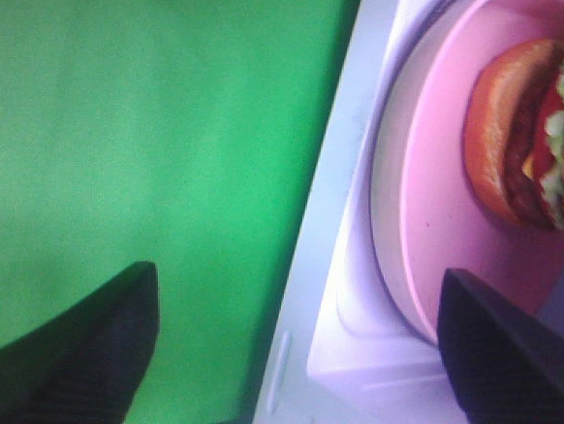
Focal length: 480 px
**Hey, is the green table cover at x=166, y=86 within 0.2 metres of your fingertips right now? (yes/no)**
yes

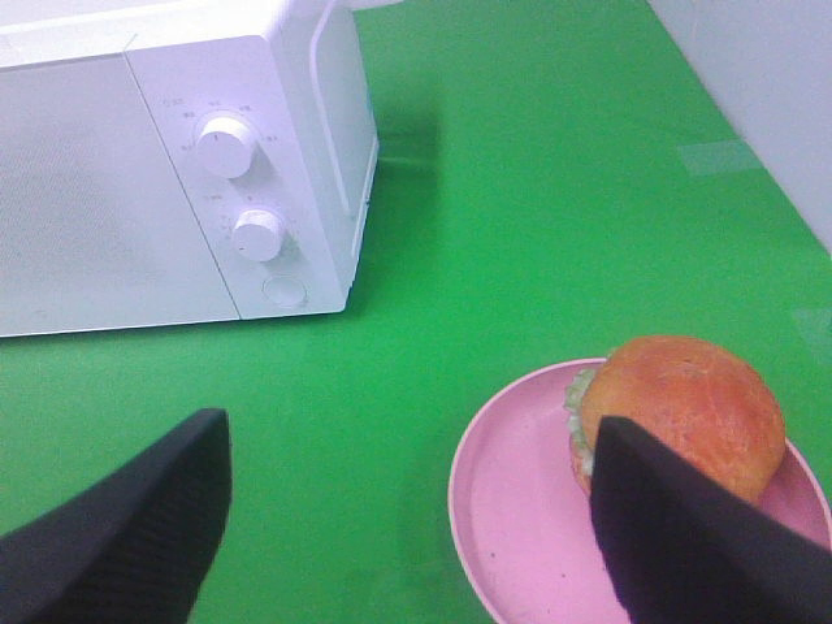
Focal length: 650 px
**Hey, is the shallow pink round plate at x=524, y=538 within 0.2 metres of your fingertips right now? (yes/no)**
no

